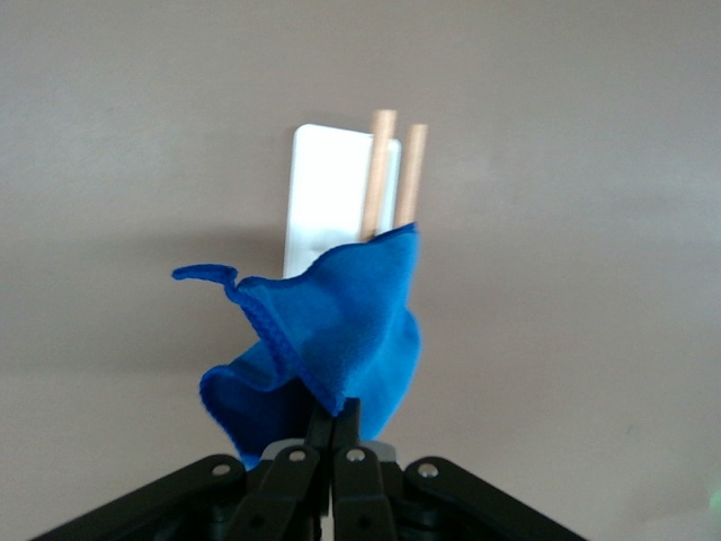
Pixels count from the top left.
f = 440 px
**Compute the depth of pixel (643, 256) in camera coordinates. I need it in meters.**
Pixel (643, 256) sits about 0.619 meters away.

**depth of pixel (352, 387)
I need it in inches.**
It's roughly 5.8 inches from the lens.

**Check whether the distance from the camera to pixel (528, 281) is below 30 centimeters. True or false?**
False

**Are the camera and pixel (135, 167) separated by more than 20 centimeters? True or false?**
True

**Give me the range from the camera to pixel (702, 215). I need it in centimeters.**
Roughly 64.8 centimeters from the viewpoint.

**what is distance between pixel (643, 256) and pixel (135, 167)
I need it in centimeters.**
Around 64.9 centimeters.

